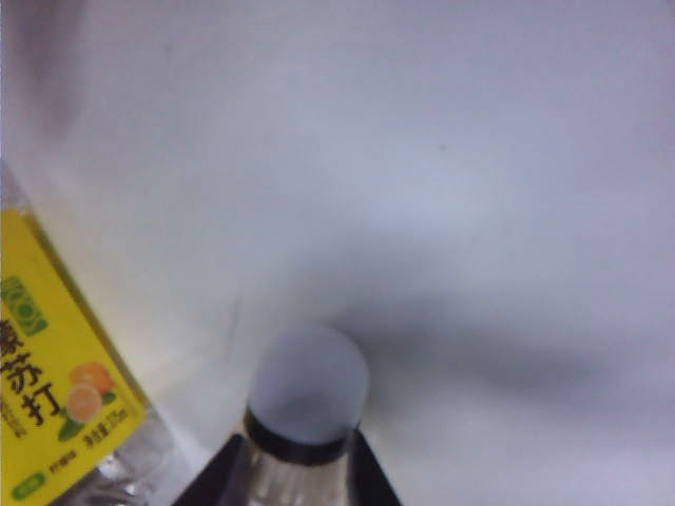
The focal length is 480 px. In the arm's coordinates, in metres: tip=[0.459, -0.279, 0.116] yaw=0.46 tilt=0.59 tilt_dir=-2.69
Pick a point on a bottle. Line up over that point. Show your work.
Bottle: pixel (63, 381)
Where the gripper would land: (299, 446)
Offset right in the image ≈ -0.090 m
Offset up in the image ≈ -0.028 m, ignoring height (the point only appears above the landing spot because of the viewpoint)
Image right, in the arm's axes = (cos(yaw), sin(yaw)) = (cos(0.46), sin(0.46)) = (0.896, 0.444)
Image up, in the arm's axes = (-sin(yaw), cos(yaw)) = (-0.444, 0.896)
Move = offset right × image right + offset up × image up = -0.090 × (0.896, 0.444) + (-0.028) × (-0.444, 0.896) = (-0.068, -0.065) m
New position = tip + move = (0.459, -0.279) + (-0.068, -0.065) = (0.391, -0.344) m
Length of the move = √((-0.068)² + (-0.065)²) = 0.094 m
Already lined up (within 0.02 m)? 0.094 ≥ 0.02, so no
